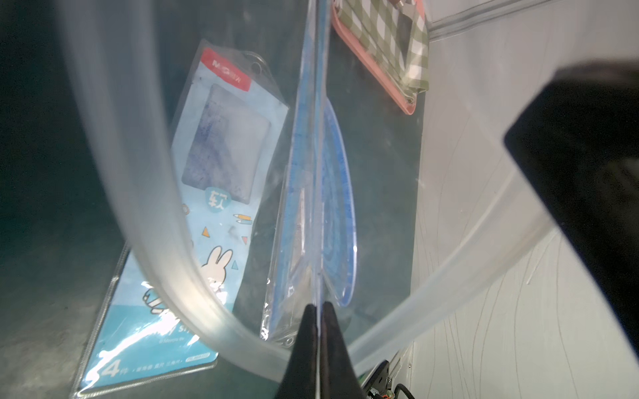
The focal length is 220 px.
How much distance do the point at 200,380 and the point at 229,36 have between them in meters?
0.26

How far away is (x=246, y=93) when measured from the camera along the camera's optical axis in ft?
0.60

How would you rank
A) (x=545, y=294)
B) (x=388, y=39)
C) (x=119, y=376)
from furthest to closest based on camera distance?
(x=545, y=294), (x=388, y=39), (x=119, y=376)

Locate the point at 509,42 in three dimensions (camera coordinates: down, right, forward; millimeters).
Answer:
(-321, 442, 510)

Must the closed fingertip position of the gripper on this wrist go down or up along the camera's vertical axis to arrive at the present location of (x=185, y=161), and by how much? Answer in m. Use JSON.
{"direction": "up", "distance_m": 0.070}

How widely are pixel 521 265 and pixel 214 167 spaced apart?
0.65 meters

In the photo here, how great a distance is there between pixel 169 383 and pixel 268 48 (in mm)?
260

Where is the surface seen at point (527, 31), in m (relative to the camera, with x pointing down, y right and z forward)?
(-0.331, 0.465, 0.491)

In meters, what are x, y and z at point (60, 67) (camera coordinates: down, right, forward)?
(-0.058, -0.128, 0.111)

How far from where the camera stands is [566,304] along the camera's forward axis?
0.46 meters

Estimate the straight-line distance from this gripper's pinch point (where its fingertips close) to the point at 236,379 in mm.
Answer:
171

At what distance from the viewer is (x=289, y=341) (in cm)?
23.5

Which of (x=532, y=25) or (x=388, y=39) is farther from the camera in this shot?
(x=532, y=25)

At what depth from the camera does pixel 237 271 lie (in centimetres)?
18.4

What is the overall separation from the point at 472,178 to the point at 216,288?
607 mm

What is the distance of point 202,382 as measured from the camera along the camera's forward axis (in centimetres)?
18.0

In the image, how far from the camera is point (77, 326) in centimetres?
12.4

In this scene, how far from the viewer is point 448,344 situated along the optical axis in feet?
1.97

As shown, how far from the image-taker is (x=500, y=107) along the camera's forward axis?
51.9 centimetres

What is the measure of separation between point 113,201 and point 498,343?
0.76m

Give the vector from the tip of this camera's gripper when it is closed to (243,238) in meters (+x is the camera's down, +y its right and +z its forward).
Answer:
(-0.014, -0.060, 0.092)

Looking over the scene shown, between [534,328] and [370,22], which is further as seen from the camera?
[534,328]

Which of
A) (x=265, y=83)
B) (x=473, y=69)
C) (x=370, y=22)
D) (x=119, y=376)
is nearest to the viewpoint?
(x=119, y=376)

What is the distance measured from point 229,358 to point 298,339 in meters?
0.16

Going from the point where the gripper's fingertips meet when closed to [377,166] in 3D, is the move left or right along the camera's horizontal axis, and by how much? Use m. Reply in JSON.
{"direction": "right", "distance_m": 0.107}

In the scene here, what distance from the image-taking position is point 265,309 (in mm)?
220

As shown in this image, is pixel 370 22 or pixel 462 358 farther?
pixel 462 358
